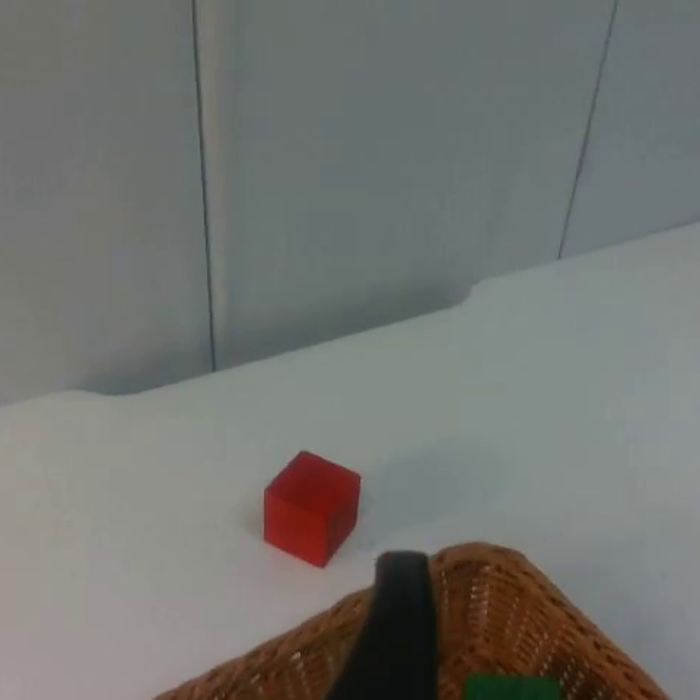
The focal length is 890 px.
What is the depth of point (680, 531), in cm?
65.2
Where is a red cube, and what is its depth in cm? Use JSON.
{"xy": [311, 499], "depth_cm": 58.6}
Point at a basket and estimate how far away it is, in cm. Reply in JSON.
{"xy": [506, 620], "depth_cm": 53.1}
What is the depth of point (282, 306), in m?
0.82
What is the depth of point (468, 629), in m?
0.54
